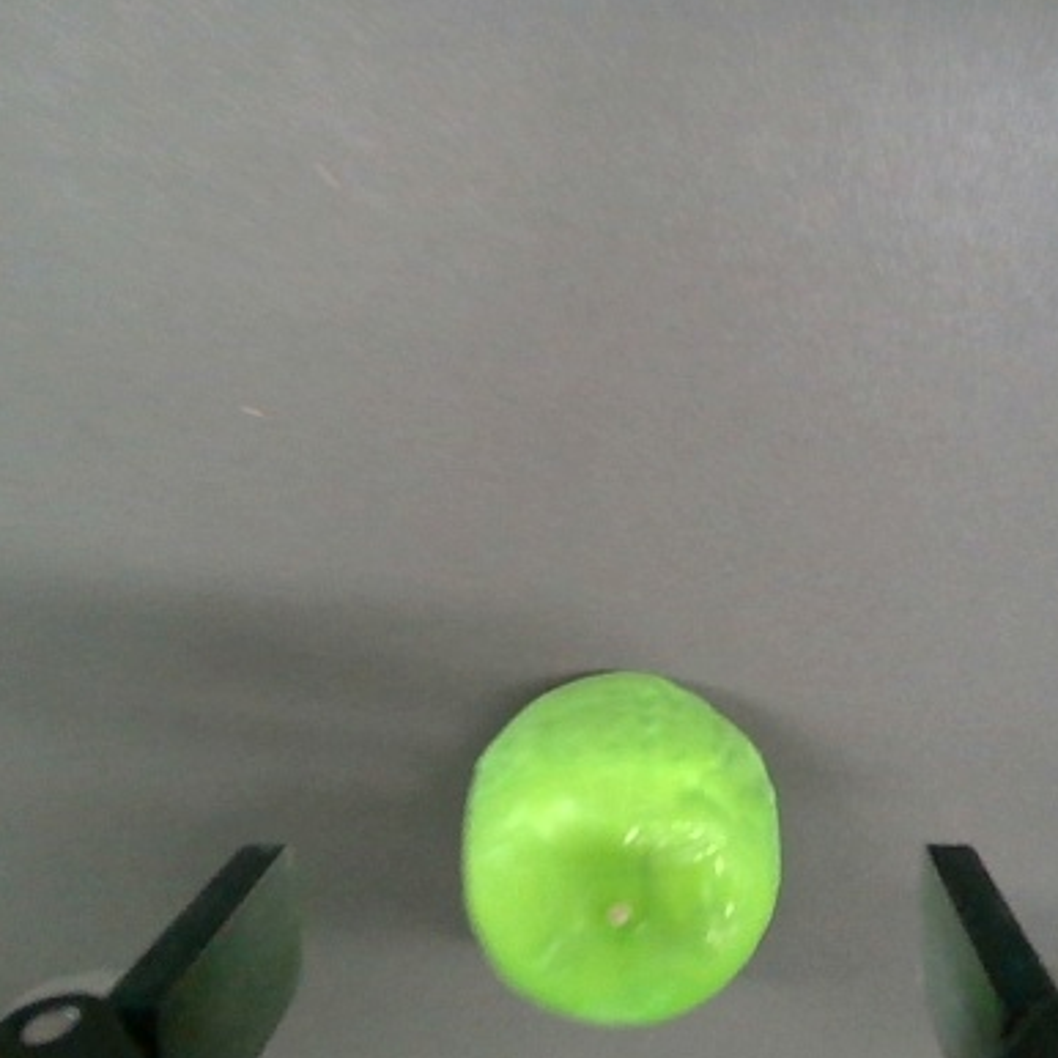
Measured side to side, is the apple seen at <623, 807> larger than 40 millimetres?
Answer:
Yes.
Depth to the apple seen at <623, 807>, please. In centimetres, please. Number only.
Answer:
22.3
